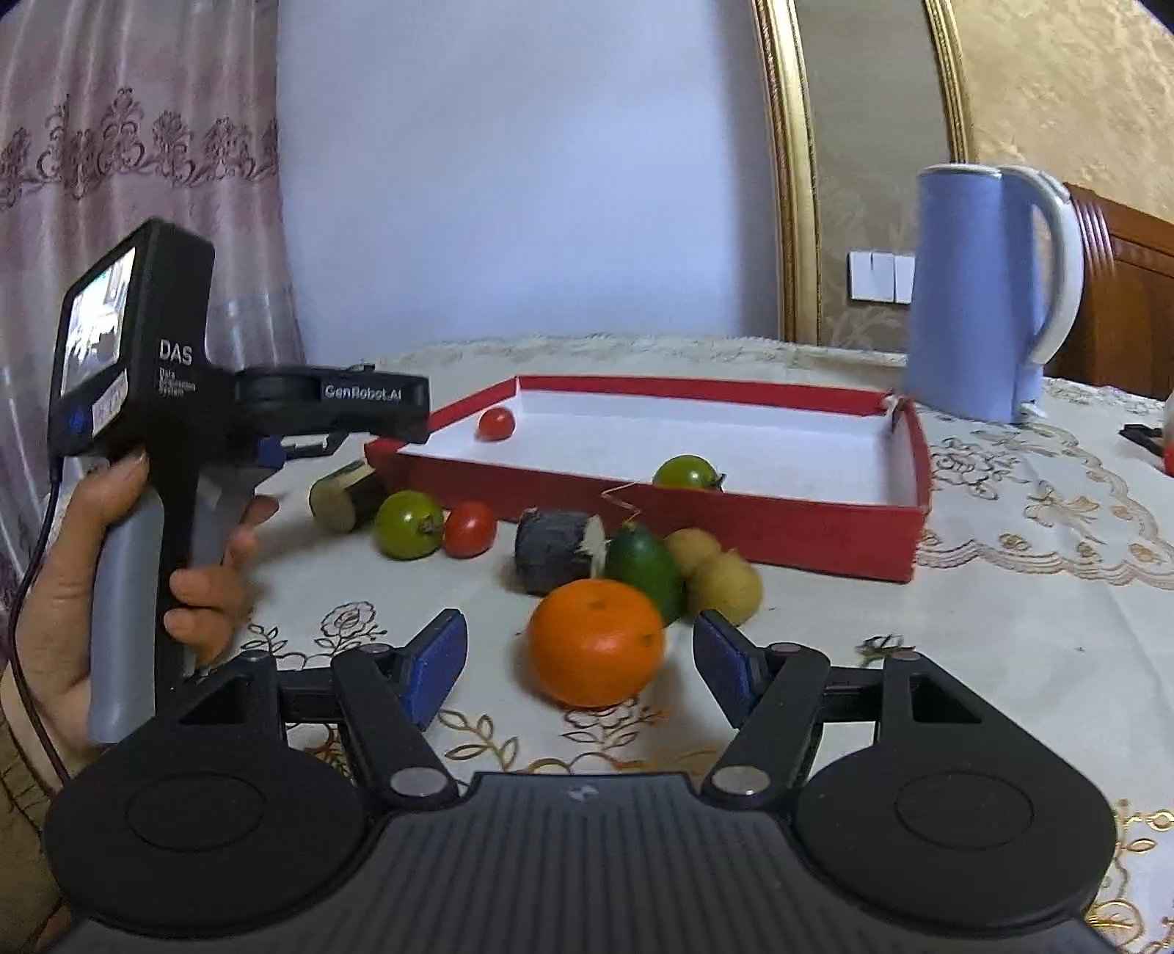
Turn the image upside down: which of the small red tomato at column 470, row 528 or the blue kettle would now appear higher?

The small red tomato.

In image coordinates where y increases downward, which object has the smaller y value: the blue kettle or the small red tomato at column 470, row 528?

The blue kettle.

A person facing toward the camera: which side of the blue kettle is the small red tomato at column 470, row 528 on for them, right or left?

Right.

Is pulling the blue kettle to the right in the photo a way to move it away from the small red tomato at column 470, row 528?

Yes.

